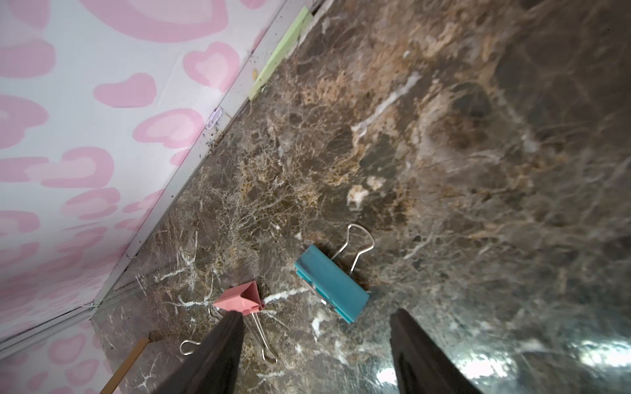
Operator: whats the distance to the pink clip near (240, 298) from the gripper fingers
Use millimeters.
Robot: My estimate: 125 mm.
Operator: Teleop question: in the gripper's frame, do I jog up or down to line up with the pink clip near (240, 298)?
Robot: Move the gripper down.
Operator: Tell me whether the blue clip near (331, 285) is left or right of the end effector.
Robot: My answer: right.
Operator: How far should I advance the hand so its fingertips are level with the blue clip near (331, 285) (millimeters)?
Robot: Around 43 mm forward.
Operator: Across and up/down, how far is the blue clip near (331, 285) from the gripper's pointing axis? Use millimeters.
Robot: Move 11 mm right and 25 mm down.
